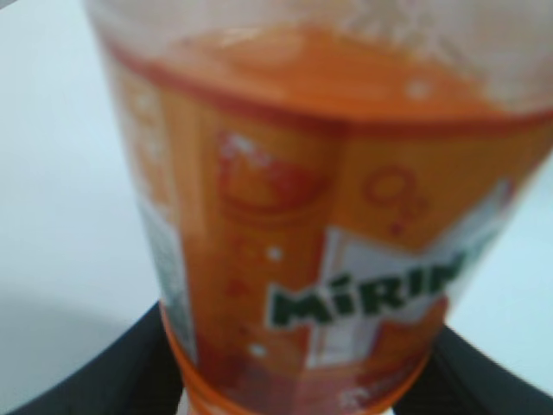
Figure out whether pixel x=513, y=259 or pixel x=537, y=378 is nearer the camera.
pixel x=537, y=378
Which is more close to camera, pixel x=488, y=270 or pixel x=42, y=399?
pixel x=42, y=399
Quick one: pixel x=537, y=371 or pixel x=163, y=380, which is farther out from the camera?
pixel x=537, y=371
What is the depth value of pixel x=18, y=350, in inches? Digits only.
6
